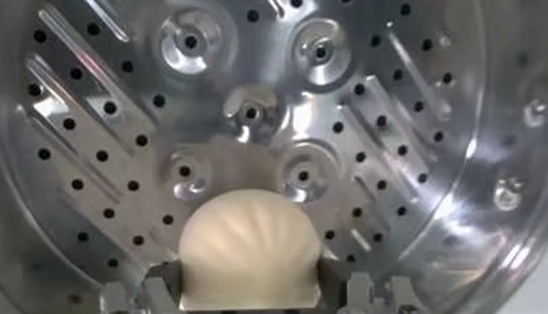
Prompt: i need the depth for pixel (x=259, y=97)
Reply in plain English.
Response: From where the picture was taken, pixel (x=259, y=97) is about 25.2 cm away.

Prompt: What's the depth of pixel (x=460, y=50) in this frame? Reply in plain English.
Response: The distance from the camera to pixel (x=460, y=50) is 26.6 cm.

Prompt: Estimate depth: pixel (x=527, y=67). Reply in plain English.
Response: Judging by eye, pixel (x=527, y=67) is 23.6 cm from the camera.

Prompt: Estimate how far pixel (x=527, y=67) lies from pixel (x=460, y=50) in the physical scene. Reply in plain English.
Response: The estimated distance from pixel (x=527, y=67) to pixel (x=460, y=50) is 4.0 cm.

Prompt: What's the depth of pixel (x=65, y=50) in this frame? Reply in plain English.
Response: Pixel (x=65, y=50) is at a depth of 22.4 cm.

Prompt: How far from pixel (x=306, y=259) is pixel (x=259, y=97)? Reply in plain English.
Response: Pixel (x=306, y=259) lies at a distance from pixel (x=259, y=97) of about 9.3 cm.

Prompt: What's the depth of pixel (x=306, y=259) in this frame? Reply in plain English.
Response: The estimated depth of pixel (x=306, y=259) from the camera is 23.2 cm.

